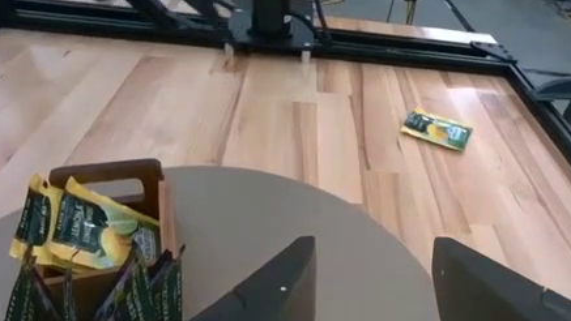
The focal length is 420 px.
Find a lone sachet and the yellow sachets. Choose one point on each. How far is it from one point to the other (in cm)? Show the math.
Lone sachet: at (437, 131), depth: about 50.1 cm
Yellow sachets: at (81, 227), depth: about 25.8 cm
Difference across the image: about 28.7 cm
Depth difference = 50.1 - 25.8 = 24.3 cm
Distance = sqrt(difference across the image^2 + depth difference^2) = sqrt(28.7^2 + 24.3^2) = 37.6 cm
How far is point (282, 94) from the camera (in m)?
0.525
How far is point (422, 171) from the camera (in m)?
0.441
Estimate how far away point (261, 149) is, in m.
0.435
